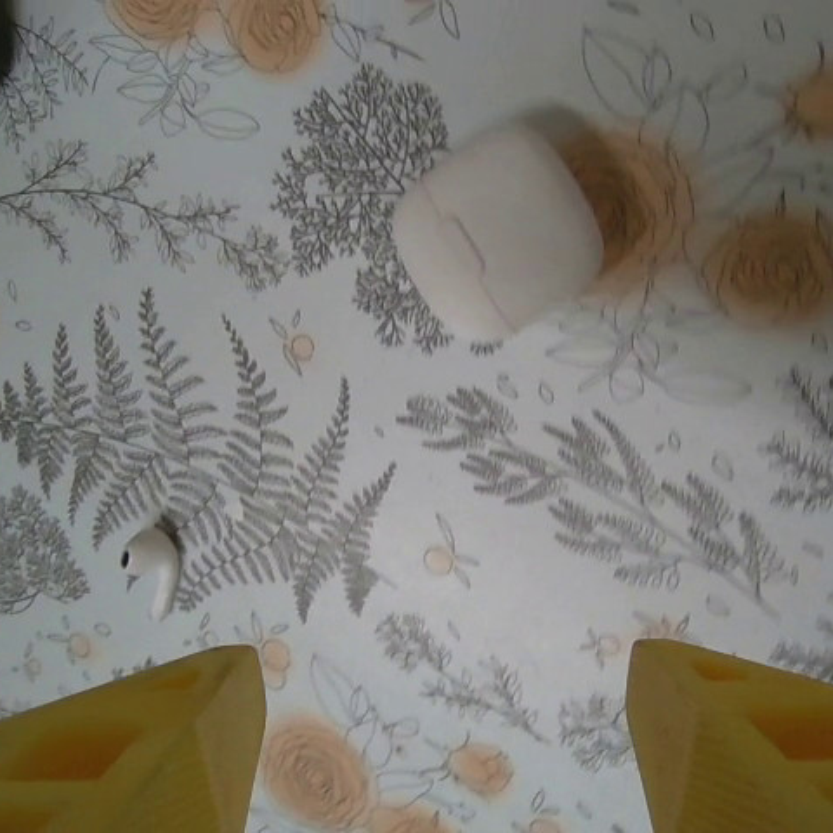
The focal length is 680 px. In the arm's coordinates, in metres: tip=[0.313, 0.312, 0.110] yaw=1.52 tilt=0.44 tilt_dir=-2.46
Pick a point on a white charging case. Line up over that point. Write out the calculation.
White charging case: at (498, 226)
Going straight down, the gripper lands at: (547, 506)
Error right in the picture ≈ -0.008 m
Error up in the picture ≈ 0.072 m
Picture right, in the arm's axes = (cos(yaw), sin(yaw)) = (cos(1.52), sin(1.52)) = (0.051, 0.999)
Picture up, in the arm's axes = (-sin(yaw), cos(yaw)) = (-0.999, 0.051)
Move = error right × picture right + error up × picture up = -0.008 × (0.051, 0.999) + 0.072 × (-0.999, 0.051) = (-0.072, -0.004) m
New position = tip + move = (0.313, 0.312) + (-0.072, -0.004) = (0.241, 0.308) m
Distance to move = √((-0.072)² + (-0.004)²) = 0.072 m
Lined up to begin with (within 0.02 m)? 0.072 ≥ 0.02, so no
